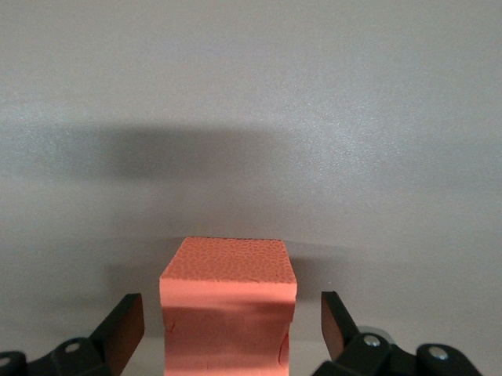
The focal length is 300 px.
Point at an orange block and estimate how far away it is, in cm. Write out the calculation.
Location: (229, 289)
Edges: (161, 306), (293, 306)
Span in pixels = 293 − 161 = 132 px
Actual span ≈ 5.7 cm
Distance = focal length × actual span / span in pixels = 300 × 5.7 / 132 = 13.0 cm
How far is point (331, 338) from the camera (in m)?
0.13
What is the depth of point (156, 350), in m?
0.19
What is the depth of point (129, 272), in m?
0.19
